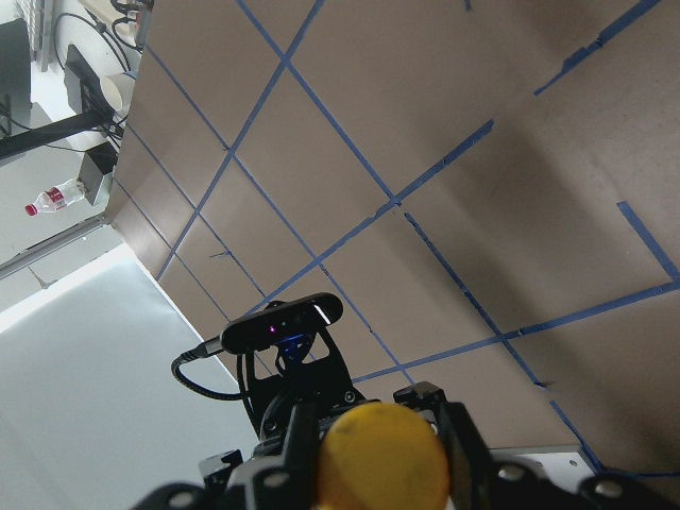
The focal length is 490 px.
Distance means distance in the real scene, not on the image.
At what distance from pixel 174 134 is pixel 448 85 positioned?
23.56 inches

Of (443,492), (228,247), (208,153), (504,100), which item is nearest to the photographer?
(443,492)

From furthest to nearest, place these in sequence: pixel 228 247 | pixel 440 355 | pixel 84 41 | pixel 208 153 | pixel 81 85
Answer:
pixel 81 85
pixel 84 41
pixel 228 247
pixel 208 153
pixel 440 355

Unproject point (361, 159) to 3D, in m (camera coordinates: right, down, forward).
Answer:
(0.027, -0.130, 0.673)

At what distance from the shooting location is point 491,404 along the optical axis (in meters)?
0.77

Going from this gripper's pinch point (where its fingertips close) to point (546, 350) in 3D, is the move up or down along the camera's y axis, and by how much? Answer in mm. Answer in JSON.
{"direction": "down", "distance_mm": 66}

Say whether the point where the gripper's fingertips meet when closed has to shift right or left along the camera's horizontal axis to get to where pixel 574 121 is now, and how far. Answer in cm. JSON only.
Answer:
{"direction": "right", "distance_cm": 20.9}

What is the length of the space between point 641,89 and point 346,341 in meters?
0.65

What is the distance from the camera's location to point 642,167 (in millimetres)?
454

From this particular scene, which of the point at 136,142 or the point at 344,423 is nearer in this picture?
the point at 344,423

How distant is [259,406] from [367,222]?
437 mm

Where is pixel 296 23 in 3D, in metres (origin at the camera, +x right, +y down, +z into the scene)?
(-0.057, -0.290, 0.620)

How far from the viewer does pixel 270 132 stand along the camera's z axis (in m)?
0.76

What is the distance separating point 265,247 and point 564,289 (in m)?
0.56

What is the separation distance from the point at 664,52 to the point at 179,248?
3.458ft

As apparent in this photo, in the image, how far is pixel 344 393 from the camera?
0.31 meters

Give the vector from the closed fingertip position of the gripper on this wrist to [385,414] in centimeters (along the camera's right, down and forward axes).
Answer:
(0.1, -1.0, -1.3)

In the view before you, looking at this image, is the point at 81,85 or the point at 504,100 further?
the point at 81,85

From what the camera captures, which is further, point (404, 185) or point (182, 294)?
point (182, 294)

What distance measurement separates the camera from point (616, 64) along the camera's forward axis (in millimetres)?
424

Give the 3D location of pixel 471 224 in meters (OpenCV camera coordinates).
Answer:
(0.160, -0.038, 0.612)

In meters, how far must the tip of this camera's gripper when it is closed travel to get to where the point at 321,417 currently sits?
0.15

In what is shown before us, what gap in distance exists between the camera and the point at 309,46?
626mm

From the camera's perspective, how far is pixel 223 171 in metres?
0.90

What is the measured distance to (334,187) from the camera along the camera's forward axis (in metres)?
0.73

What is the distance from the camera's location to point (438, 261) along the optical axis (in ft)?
2.23

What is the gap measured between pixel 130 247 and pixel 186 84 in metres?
0.73
